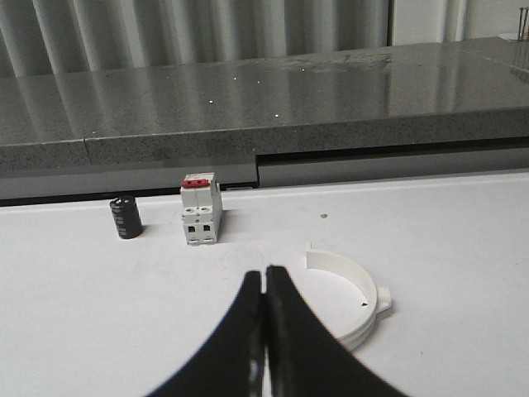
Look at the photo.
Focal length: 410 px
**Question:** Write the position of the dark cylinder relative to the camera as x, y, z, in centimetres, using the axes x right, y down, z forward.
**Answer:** (-16.2, 3.9, 49.4)

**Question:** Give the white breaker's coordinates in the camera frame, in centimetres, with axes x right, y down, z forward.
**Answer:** (-6.9, 0.2, 46.3)

